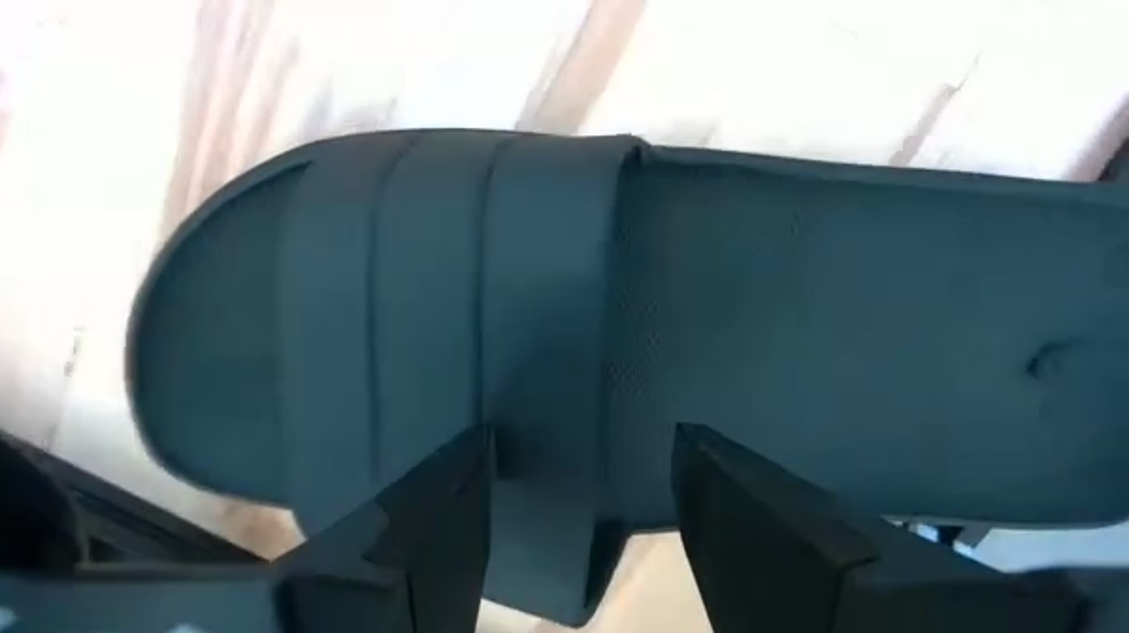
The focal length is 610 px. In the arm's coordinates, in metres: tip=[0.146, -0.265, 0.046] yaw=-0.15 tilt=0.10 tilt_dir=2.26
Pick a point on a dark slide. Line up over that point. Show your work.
Dark slide: pixel (677, 321)
Spot straight below the gripper: (586, 450)
Offset right in the picture ≈ 0.019 m
Offset up in the picture ≈ 0.018 m
Picture right, in the arm's axes = (cos(yaw), sin(yaw)) = (cos(-0.15), sin(-0.15)) = (0.989, -0.149)
Picture up, in the arm's axes = (-sin(yaw), cos(yaw)) = (0.149, 0.989)
Move = offset right × picture right + offset up × picture up = 0.019 × (0.989, -0.149) + 0.018 × (0.149, 0.989) = (0.021, 0.015) m
Goal = tip + move = (0.146, -0.265) + (0.021, 0.015) = (0.167, -0.250) m
Distance to move = √(0.021² + 0.015²) = 0.026 m
Already lined up (within 0.02 m)? 0.026 ≥ 0.02, so no
